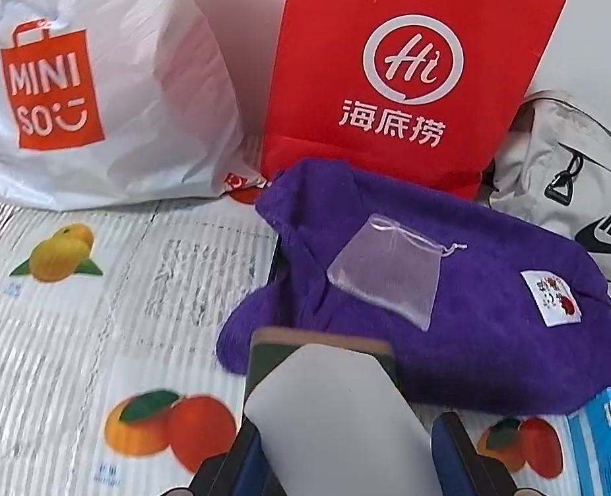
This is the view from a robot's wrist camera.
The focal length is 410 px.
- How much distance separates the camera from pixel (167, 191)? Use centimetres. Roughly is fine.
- Approximately 33 centimetres.
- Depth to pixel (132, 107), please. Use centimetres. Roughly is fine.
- Approximately 26 centimetres.
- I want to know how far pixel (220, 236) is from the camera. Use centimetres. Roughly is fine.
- Approximately 34 centimetres.
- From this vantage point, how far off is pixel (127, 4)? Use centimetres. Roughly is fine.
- Approximately 21 centimetres.
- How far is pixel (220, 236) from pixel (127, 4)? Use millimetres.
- Approximately 204 millimetres.
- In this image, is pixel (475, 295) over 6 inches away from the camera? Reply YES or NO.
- YES.
